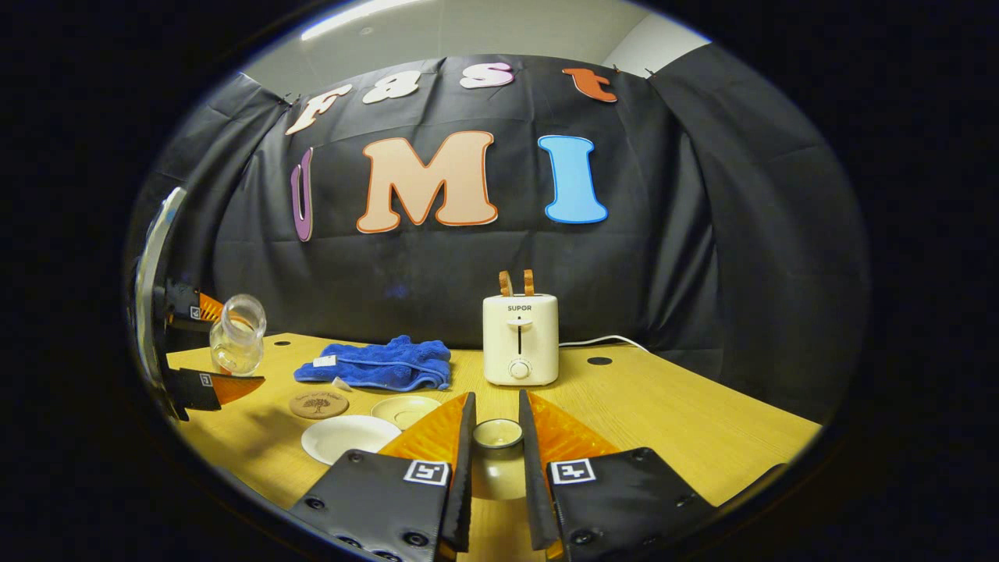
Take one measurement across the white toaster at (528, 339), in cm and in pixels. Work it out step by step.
Actual span ≈ 12.4 cm
Edges: (483, 340), (558, 339)
Span in the image = √((558 − 483)² + (340 − 339)²) = 75 px
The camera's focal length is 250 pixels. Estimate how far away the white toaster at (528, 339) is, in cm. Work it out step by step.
Depth = focal length × actual span ÷ span in the image = 250 × 12.4 ÷ 75 = 41.3 cm
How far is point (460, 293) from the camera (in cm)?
61.6
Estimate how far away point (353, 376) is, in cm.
36.2
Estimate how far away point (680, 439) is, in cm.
17.0
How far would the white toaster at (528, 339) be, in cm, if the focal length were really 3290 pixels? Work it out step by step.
Depth = focal length × actual span ÷ span in the image = 3290 × 12.4 ÷ 75 = 543.9 cm
